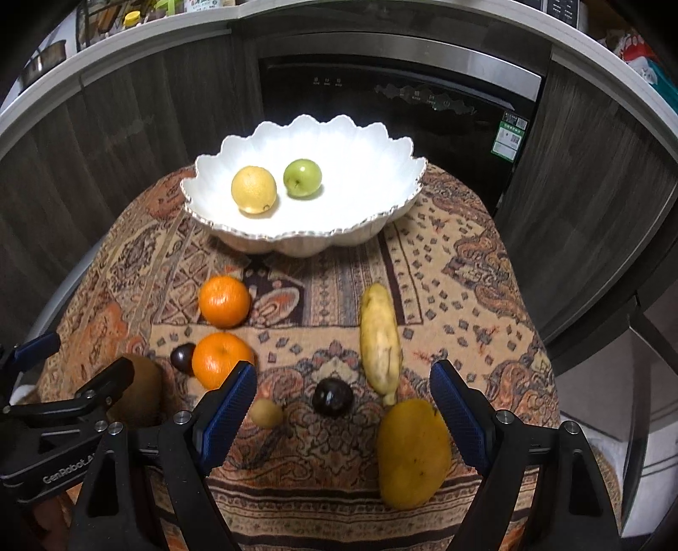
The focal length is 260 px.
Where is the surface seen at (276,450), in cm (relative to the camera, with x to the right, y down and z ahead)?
(-4.7, 11.3, 15.7)

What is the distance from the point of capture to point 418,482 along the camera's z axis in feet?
0.400

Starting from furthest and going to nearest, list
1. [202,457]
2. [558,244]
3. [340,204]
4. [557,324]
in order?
[557,324] → [558,244] → [340,204] → [202,457]

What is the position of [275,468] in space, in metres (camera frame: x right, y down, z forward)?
(-0.047, 0.124, 0.149)

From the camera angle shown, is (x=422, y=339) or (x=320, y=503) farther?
(x=422, y=339)

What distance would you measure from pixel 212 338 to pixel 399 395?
0.476 ft

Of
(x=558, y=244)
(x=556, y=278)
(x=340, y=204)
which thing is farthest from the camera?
(x=556, y=278)

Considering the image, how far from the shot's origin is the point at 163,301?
228 mm

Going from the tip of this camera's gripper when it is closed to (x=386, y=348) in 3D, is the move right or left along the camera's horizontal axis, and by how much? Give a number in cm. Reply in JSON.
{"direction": "right", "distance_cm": 3.0}

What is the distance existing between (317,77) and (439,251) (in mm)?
452

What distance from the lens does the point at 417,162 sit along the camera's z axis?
0.269 meters

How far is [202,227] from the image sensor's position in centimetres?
22.6

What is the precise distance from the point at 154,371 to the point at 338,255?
0.678 ft

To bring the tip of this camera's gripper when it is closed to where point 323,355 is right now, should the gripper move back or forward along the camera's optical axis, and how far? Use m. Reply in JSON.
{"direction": "forward", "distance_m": 0.076}

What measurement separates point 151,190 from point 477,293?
0.539 m

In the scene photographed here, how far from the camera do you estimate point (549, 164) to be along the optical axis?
0.300 m

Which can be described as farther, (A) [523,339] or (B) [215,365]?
(A) [523,339]

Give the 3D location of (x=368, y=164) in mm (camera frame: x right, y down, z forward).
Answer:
(36, -178, 335)

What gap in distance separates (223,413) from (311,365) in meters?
0.126

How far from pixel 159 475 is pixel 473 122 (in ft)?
1.990

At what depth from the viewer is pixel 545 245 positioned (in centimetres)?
41.3

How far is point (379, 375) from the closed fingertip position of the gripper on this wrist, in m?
0.059

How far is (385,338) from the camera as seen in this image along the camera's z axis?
18.6 centimetres

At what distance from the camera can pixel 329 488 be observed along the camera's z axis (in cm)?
14.1

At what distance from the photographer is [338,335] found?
216 millimetres

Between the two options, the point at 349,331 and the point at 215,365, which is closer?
the point at 215,365

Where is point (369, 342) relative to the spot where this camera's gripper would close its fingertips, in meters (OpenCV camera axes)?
(0.019, 0.000, 0.059)
